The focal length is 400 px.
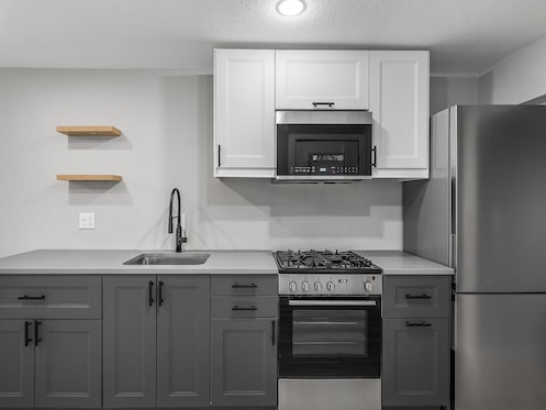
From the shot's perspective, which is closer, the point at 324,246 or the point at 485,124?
the point at 485,124

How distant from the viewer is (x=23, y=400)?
2.27 m

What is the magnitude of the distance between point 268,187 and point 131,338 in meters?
1.45

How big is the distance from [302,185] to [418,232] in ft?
2.92

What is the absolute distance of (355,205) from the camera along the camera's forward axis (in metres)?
3.18

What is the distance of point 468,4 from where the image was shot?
2.18 m

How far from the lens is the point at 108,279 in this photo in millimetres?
2302

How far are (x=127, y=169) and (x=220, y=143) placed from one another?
0.88 meters

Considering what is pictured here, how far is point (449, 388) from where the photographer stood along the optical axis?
2448mm

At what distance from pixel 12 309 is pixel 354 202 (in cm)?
241

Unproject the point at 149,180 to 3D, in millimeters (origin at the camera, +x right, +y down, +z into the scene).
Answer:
(-954, -187, 3081)

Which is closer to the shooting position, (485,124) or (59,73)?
(485,124)

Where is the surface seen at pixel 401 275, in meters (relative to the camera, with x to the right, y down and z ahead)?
(0.75, 0.41, 2.42)

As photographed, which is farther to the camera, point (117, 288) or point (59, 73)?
point (59, 73)

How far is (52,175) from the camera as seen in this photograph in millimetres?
3024

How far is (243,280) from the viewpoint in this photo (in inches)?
93.0

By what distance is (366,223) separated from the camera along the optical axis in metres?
3.19

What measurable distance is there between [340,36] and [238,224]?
1493 mm

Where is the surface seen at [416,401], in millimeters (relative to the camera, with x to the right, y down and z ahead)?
(837, 1150, 2431)

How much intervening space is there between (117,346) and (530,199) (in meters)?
2.52

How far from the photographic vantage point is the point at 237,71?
265 centimetres
